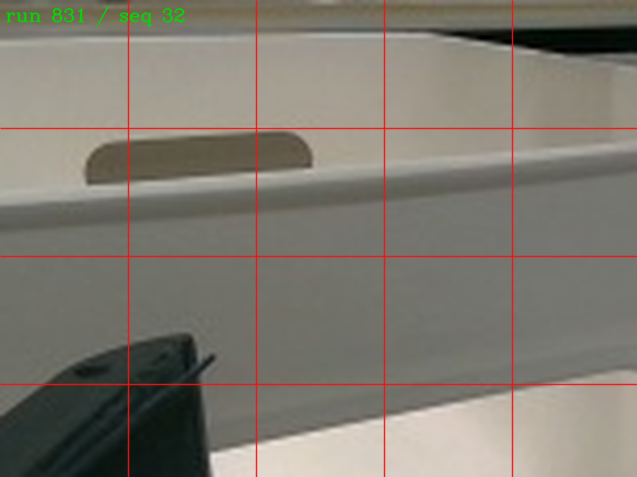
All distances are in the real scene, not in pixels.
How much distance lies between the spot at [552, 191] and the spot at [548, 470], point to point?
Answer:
7.2 inches
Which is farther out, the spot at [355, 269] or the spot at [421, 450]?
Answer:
The spot at [421, 450]
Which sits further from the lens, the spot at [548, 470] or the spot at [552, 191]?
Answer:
The spot at [548, 470]
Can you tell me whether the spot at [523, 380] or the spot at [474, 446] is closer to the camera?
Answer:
The spot at [523, 380]
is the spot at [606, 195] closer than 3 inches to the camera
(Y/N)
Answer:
N
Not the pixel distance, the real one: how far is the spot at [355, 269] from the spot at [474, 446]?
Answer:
8.6 inches
